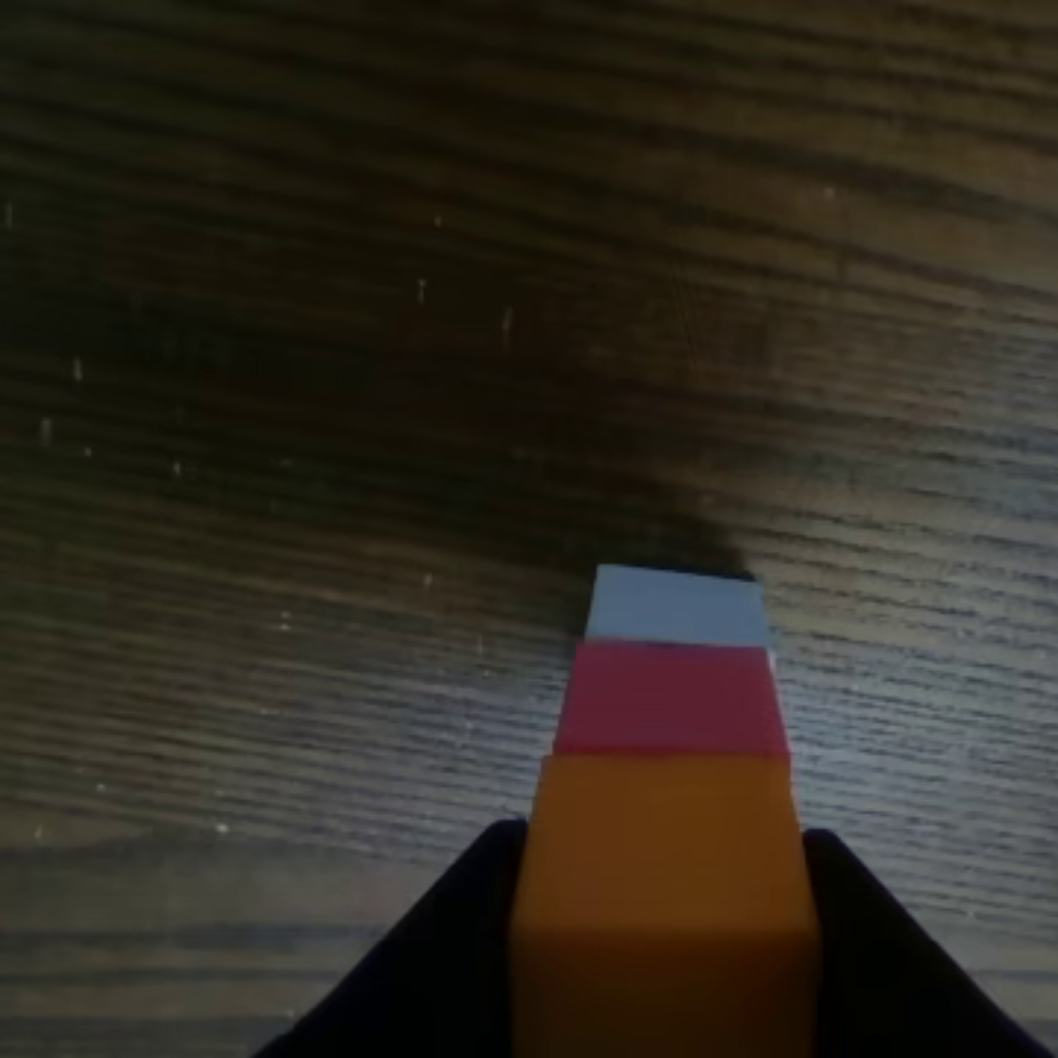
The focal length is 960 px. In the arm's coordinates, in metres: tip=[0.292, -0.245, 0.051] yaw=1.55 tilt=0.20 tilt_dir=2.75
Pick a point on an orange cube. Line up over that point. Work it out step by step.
Orange cube: at (656, 900)
Where the gripper would land: (651, 883)
Offset right in the image ≈ 0.000 m
Offset up in the image ≈ 0.012 m
Image right, in the arm's axes = (cos(yaw), sin(yaw)) = (cos(1.55), sin(1.55)) = (0.021, 1.000)
Image up, in the arm's axes = (-sin(yaw), cos(yaw)) = (-1.000, 0.021)
Move = offset right * image right + offset up * image up = 0.000 * (0.021, 1.000) + 0.012 * (-1.000, 0.021) = (-0.012, 0.000) m
Target = tip + move = (0.292, -0.245) + (-0.012, 0.000) = (0.280, -0.245) m
Distance to move = sqrt((-0.012)^2 + 0.000^2) = 0.012 m
Lined up already (within 0.02 m)? 0.012 < 0.02, so yes
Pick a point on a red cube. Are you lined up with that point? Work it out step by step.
Red cube: at (671, 706)
Where the gripper would land: (651, 883)
Offset right in the image ≈ 0.003 m
Offset up in the image ≈ 0.013 m
Image right, in the arm's axes = (cos(yaw), sin(yaw)) = (cos(1.55), sin(1.55)) = (0.021, 1.000)
Image up, in the arm's axes = (-sin(yaw), cos(yaw)) = (-1.000, 0.021)
Move = offset right * image right + offset up * image up = 0.003 * (0.021, 1.000) + 0.013 * (-1.000, 0.021) = (-0.013, 0.003) m
Target = tip + move = (0.292, -0.245) + (-0.013, 0.003) = (0.279, -0.242) m
Distance to move = sqrt((-0.013)^2 + 0.003^2) = 0.013 m
Lined up (within 0.02 m)? 0.013 < 0.02, so yes
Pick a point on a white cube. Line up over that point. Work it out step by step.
White cube: at (683, 606)
Where the gripper would land: (651, 883)
Offset right in the image ≈ 0.005 m
Offset up in the image ≈ 0.013 m
Image right, in the arm's axes = (cos(yaw), sin(yaw)) = (cos(1.55), sin(1.55)) = (0.021, 1.000)
Image up, in the arm's axes = (-sin(yaw), cos(yaw)) = (-1.000, 0.021)
Move = offset right * image right + offset up * image up = 0.005 * (0.021, 1.000) + 0.013 * (-1.000, 0.021) = (-0.013, 0.005) m
Target = tip + move = (0.292, -0.245) + (-0.013, 0.005) = (0.279, -0.240) m
Distance to move = sqrt((-0.013)^2 + 0.005^2) = 0.014 m
Lined up already (within 0.02 m)? 0.014 < 0.02, so yes
